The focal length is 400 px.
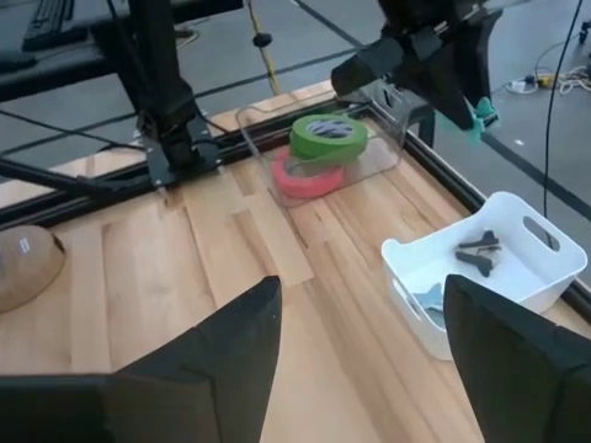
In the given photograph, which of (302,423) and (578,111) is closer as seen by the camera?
(302,423)

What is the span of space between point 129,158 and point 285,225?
1.257 feet

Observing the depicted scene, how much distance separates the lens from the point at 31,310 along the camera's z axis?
582 millimetres

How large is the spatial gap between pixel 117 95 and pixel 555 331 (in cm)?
314.6

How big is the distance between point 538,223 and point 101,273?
59.9cm

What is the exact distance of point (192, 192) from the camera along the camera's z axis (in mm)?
710

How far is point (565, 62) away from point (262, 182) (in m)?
2.65

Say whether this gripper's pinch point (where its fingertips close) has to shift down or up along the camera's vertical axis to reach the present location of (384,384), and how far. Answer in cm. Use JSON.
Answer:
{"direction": "down", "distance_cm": 15.9}

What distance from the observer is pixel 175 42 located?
56.9cm

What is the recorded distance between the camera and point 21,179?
0.63m

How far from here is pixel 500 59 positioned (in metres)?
2.54

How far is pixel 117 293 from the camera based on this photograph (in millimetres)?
577

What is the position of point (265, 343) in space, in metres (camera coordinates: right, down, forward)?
(-0.006, 0.026, 0.085)

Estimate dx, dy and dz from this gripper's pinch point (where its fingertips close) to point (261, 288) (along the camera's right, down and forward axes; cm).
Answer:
(-2.8, -0.3, -1.1)

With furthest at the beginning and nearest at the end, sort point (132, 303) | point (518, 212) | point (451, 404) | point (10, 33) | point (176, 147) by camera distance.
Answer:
1. point (10, 33)
2. point (176, 147)
3. point (132, 303)
4. point (518, 212)
5. point (451, 404)

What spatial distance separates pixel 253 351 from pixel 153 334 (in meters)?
0.49

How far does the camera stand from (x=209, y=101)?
268.4 cm

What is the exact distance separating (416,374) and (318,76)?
2609 millimetres

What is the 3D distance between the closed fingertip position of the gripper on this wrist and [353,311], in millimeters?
403

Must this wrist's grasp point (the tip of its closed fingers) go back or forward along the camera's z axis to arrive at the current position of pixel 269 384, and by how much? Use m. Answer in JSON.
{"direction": "back", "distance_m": 0.018}

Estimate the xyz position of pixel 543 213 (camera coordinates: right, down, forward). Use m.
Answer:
(1.060, -0.034, 1.616)

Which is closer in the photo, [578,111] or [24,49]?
[24,49]

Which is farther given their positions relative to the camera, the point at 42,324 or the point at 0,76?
the point at 0,76

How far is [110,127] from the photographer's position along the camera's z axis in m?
2.54

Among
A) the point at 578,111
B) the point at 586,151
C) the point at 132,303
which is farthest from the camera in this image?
the point at 578,111

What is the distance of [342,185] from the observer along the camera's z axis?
65.5 centimetres

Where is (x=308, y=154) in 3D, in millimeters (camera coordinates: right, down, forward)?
(21, -104, 622)
